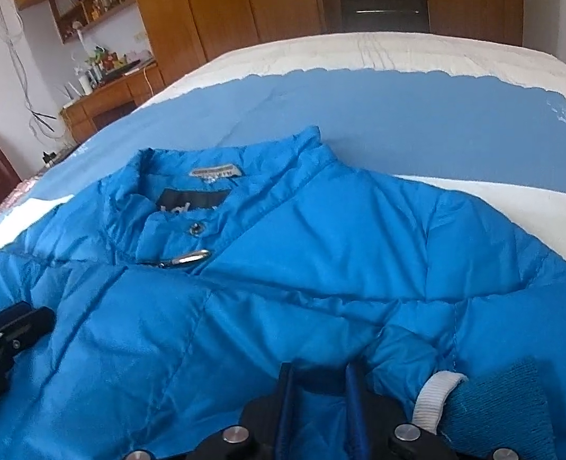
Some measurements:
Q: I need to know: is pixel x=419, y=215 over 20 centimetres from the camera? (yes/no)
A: No.
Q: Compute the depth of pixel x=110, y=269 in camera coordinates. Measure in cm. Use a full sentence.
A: Pixel x=110, y=269 lies at roughly 16.1 centimetres from the camera.
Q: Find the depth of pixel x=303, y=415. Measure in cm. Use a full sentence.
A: The range from the camera to pixel x=303, y=415 is 9.5 centimetres.
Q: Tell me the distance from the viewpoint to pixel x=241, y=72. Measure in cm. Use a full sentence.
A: The camera's distance to pixel x=241, y=72 comes out to 57.2 centimetres.
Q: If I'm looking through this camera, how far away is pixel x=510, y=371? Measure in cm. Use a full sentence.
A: From where the picture was taken, pixel x=510, y=371 is about 7.4 centimetres away.
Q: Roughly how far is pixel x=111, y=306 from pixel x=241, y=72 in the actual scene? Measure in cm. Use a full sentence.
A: A straight line from pixel x=111, y=306 to pixel x=241, y=72 would be 55.3 centimetres long.
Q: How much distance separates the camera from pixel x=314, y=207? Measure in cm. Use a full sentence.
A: The distance between the lens and pixel x=314, y=207 is 17.3 centimetres.
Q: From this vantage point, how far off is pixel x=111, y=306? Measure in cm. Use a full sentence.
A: The distance from the camera to pixel x=111, y=306 is 13.3 centimetres.
